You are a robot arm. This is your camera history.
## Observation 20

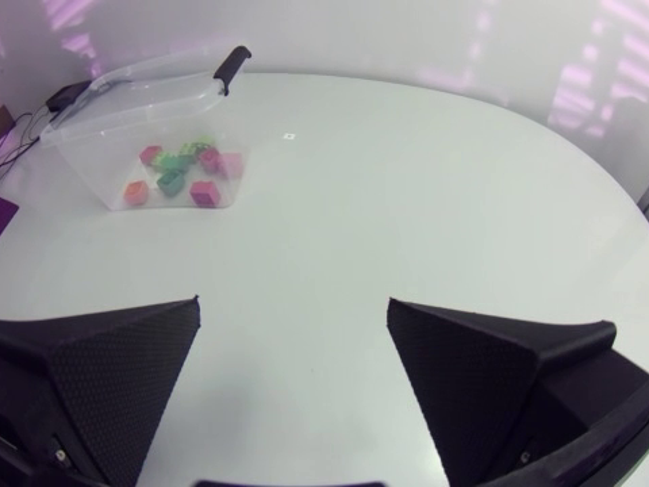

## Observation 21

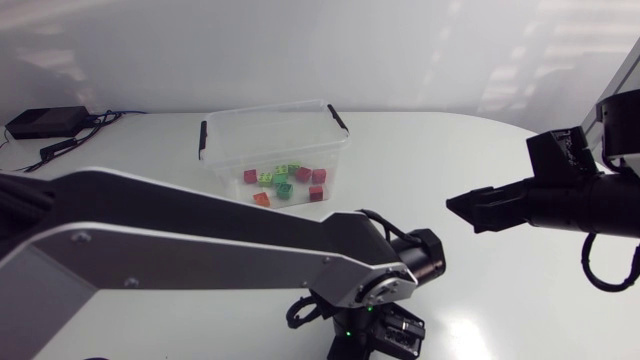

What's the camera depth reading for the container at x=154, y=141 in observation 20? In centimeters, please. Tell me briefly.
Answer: About 29.5 centimeters.
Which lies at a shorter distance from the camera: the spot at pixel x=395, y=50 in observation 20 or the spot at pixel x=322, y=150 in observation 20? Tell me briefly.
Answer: Looks like the spot at pixel x=322, y=150 in observation 20.
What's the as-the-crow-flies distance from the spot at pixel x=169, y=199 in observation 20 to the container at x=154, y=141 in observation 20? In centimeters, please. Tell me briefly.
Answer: Straight line: 11.3 centimeters.
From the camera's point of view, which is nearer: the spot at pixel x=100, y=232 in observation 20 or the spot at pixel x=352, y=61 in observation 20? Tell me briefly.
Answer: I'd say the spot at pixel x=100, y=232 in observation 20.
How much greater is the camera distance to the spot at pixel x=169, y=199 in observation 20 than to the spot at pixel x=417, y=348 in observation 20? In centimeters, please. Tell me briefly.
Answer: About 30.5 centimeters.
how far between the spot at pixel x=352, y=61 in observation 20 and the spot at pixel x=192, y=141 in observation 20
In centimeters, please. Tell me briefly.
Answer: 47.9 centimeters or so.
